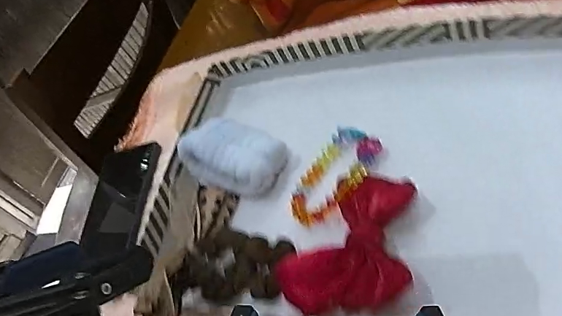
To reach the red bow located at (351, 253), does the white fluffy scrunchie located at (238, 155) need to go left or right, judging by the image?
(A) left
(B) right
-> (B)
With respect to the white fluffy scrunchie located at (238, 155), does the red bow located at (351, 253) appear down or up in the frame?
(A) up
(B) down
-> (B)
Is the white fluffy scrunchie located at (238, 155) too big across to fit between gripper fingers set to 10 cm?
(A) Yes
(B) No
-> (B)
